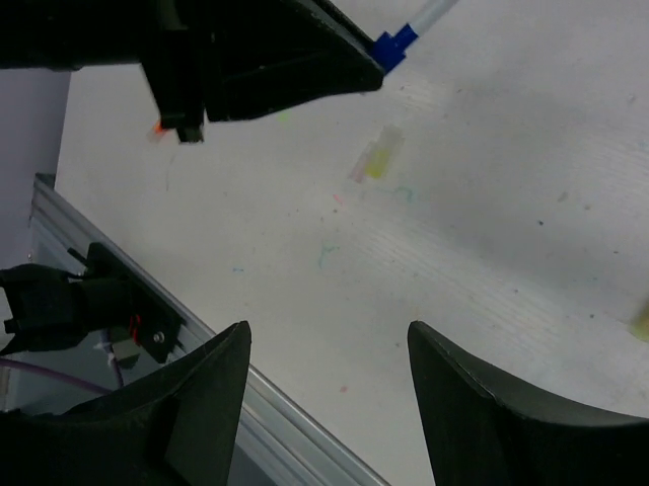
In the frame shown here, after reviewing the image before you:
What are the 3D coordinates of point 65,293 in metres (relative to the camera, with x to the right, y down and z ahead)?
(-0.284, 0.047, 0.420)

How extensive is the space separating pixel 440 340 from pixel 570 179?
19.4 cm

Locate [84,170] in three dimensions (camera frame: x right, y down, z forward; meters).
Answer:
(-0.354, -0.113, 0.564)

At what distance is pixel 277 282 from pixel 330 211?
0.09m

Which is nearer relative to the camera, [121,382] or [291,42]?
[291,42]

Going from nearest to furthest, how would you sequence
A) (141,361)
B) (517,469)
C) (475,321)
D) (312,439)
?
(517,469) < (475,321) < (312,439) < (141,361)

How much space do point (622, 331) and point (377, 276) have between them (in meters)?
0.17

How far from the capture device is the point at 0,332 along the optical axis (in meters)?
0.36

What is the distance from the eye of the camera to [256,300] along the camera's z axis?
1.325 feet

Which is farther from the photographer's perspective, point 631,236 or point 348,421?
point 348,421

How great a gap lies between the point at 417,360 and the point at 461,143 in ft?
0.66

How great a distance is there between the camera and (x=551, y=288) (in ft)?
0.85

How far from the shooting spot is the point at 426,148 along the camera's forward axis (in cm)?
29.7

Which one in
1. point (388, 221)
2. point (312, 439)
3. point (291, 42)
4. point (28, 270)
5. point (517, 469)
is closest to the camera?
point (517, 469)

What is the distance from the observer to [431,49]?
0.29 metres

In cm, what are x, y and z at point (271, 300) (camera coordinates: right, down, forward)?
(-6.0, 5.0, 39.3)

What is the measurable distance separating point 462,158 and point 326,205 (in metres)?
0.12

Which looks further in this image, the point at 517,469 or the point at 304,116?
the point at 304,116

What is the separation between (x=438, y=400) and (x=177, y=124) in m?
0.14

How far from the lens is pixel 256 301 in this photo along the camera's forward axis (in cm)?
40.4

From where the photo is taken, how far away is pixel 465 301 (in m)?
0.29

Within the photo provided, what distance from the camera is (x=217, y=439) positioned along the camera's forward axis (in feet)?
0.33

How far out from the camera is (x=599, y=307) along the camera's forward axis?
246 mm
